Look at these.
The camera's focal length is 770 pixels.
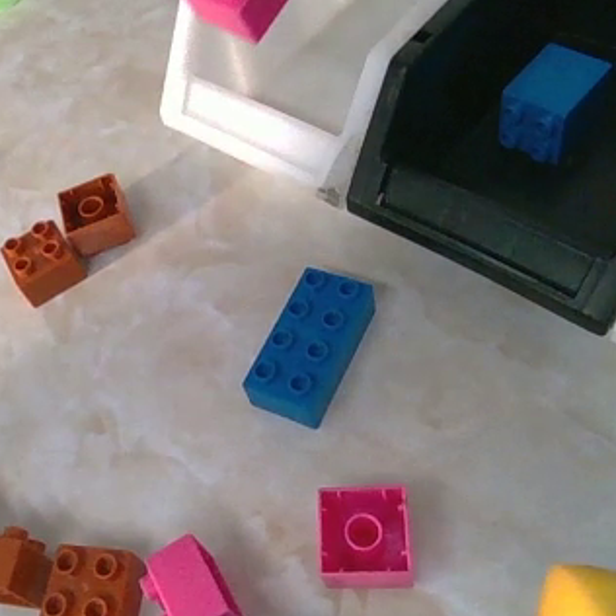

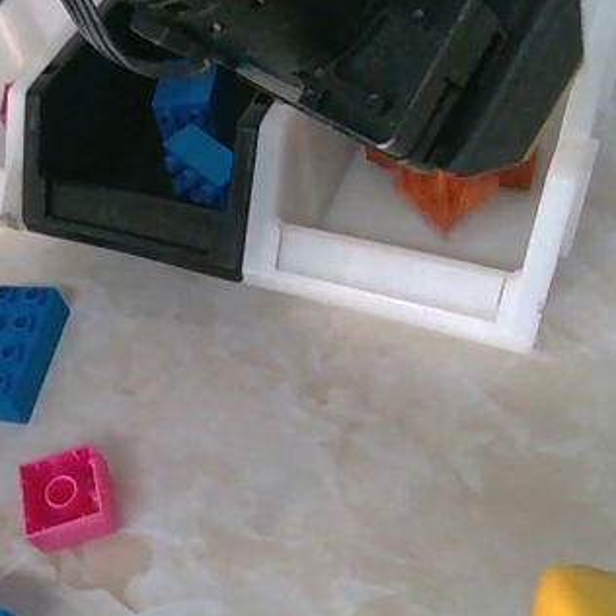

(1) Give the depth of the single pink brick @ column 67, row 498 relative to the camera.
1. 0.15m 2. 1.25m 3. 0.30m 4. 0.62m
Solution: 3
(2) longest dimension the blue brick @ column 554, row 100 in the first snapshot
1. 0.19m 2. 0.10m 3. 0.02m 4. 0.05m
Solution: 4
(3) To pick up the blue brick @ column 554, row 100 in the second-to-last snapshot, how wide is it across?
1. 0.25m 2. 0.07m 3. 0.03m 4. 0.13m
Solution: 3
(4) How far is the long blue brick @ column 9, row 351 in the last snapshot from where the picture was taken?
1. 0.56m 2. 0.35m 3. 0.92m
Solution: 2
